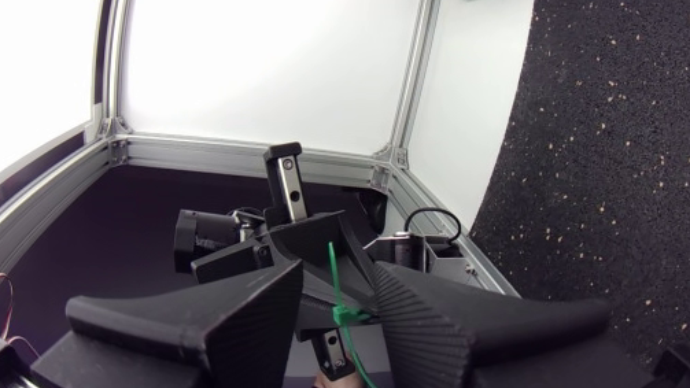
Quick one: depth of the spot at pixel (x=109, y=93)?
Options: 234.6 inches | 22.5 inches | 107.4 inches | 49.1 inches
22.5 inches

distance camera the spot at pixel (x=188, y=243)
Options: 9.1 inches | 94.0 inches | 43.2 inches | 19.9 inches
9.1 inches

need distance the spot at pixel (x=109, y=93) to the spot at pixel (x=188, y=243)
Options: 24.7 inches | 44.5 inches
24.7 inches

Which is the more faraway one, the spot at pixel (x=414, y=147) or the spot at pixel (x=438, y=257)?
Options: the spot at pixel (x=438, y=257) | the spot at pixel (x=414, y=147)
the spot at pixel (x=414, y=147)

Could you estimate how far the spot at pixel (x=462, y=78) is from the camera?
Options: 12.0 inches | 21.7 inches | 39.1 inches | 70.4 inches
21.7 inches

Less than 33 inches from the camera: is that where the spot at pixel (x=483, y=280) is?
Options: No | Yes
Yes

How far does the spot at pixel (x=504, y=65) lie from the point of view of this shot?
Options: 11.2 inches | 7.4 inches | 17.0 inches
17.0 inches

Next, the distance between the spot at pixel (x=462, y=78) and the spot at pixel (x=483, y=280).
Options: 94.0 inches | 50.9 inches | 14.9 inches | 27.6 inches
14.9 inches

